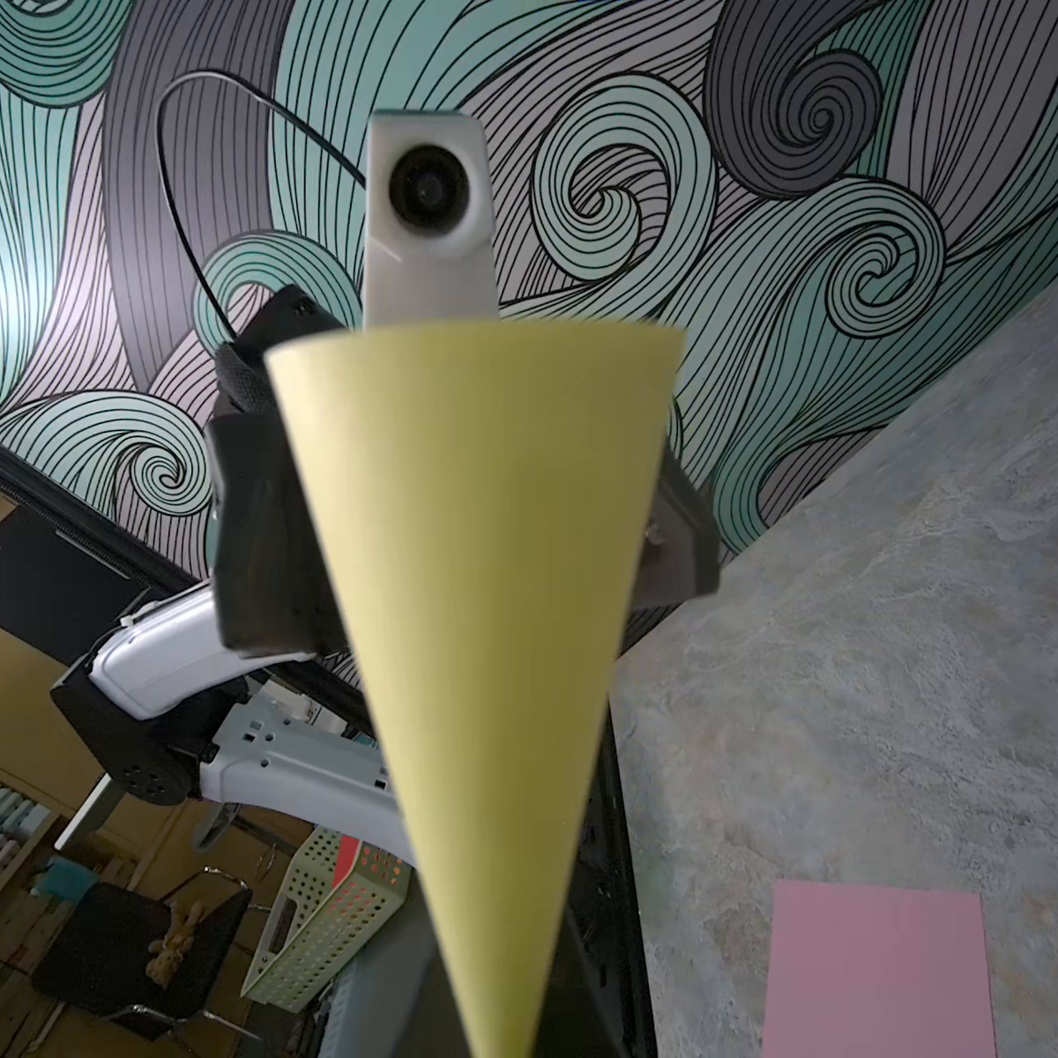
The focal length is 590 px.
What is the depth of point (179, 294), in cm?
63.8
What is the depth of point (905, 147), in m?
0.531
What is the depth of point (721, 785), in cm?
48.1
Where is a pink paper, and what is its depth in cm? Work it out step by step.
Position in the image: (878, 957)
Edges: (769, 969), (987, 969)
Apparent size = 987 - 769 = 218 px
Physical size ≈ 11.5 cm
Depth = focal length × physical size / apparent size = 590 × 11.5 / 218 = 31.1 cm
